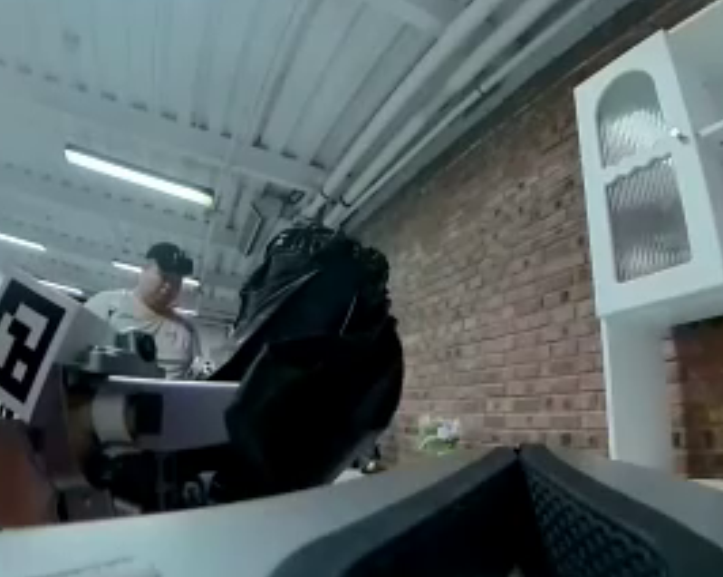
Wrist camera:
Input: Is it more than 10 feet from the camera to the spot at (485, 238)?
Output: no
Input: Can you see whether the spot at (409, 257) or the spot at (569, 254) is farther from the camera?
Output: the spot at (409, 257)
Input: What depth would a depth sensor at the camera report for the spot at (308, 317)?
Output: 0.7 feet
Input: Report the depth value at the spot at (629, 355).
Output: 2.5 feet
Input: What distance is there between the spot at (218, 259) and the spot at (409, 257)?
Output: 10.5 feet
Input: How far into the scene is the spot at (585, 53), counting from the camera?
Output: 4.3 feet
